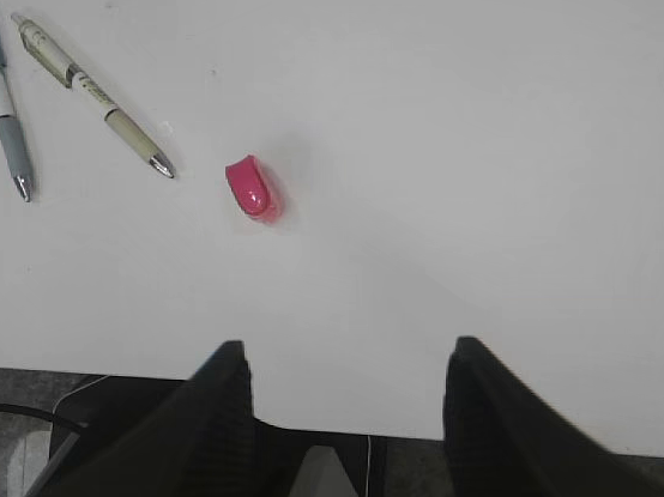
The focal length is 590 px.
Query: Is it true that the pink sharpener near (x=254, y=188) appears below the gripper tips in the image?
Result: no
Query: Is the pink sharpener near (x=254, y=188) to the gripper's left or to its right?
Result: left
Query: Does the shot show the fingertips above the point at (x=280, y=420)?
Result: yes
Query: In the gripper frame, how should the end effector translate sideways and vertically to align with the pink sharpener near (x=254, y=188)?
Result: 0.047 m left and 0.041 m down
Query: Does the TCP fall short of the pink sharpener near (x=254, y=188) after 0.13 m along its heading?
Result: yes
